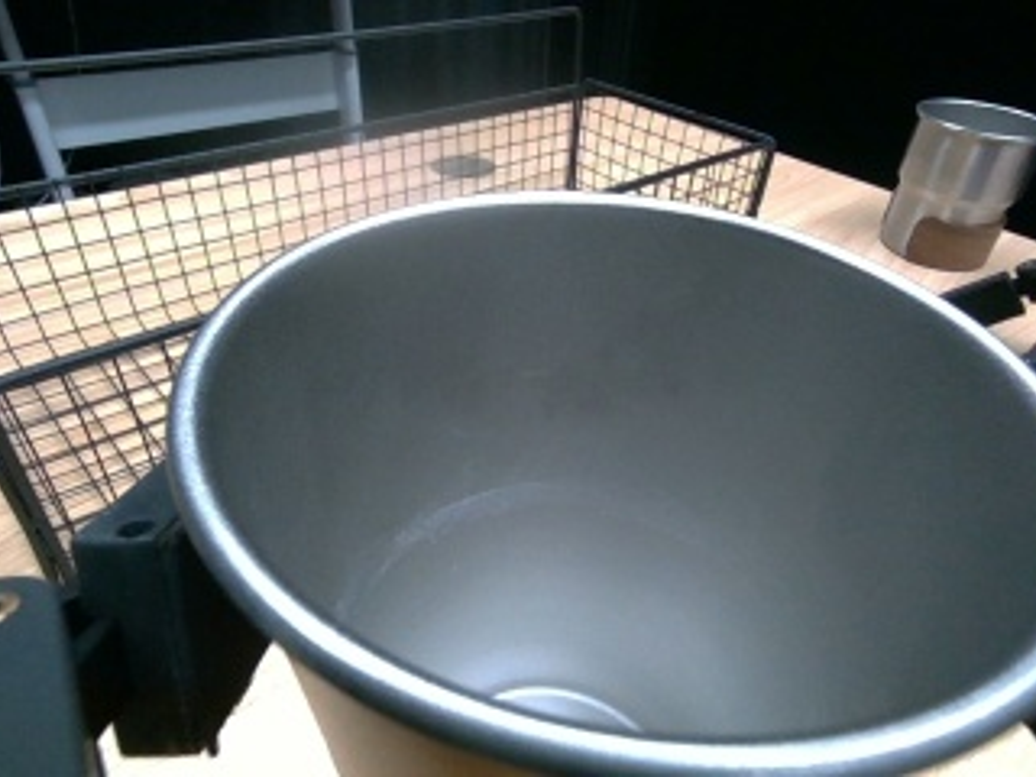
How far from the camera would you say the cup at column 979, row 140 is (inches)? About 15.6in.
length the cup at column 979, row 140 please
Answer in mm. About 110mm.
